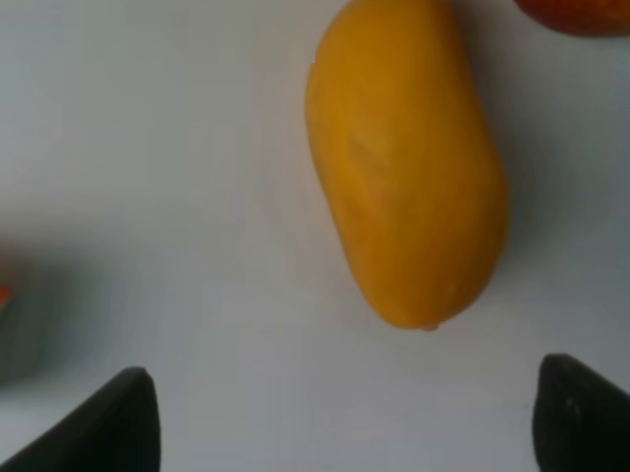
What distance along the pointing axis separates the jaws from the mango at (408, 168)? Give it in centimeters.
Roughly 6.0 cm.
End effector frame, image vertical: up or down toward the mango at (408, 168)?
Up.
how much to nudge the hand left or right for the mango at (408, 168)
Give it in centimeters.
Right: 2.2 cm.
